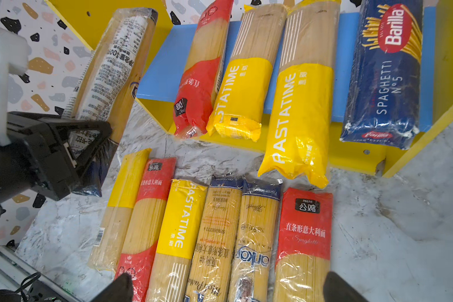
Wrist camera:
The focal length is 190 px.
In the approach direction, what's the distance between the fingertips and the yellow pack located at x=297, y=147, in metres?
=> 0.15
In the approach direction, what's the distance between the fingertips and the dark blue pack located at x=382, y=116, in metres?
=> 0.14
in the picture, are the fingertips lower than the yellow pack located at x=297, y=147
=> yes
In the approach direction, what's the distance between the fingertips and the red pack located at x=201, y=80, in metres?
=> 0.27
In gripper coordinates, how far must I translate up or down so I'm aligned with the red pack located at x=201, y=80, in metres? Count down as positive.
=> -0.07
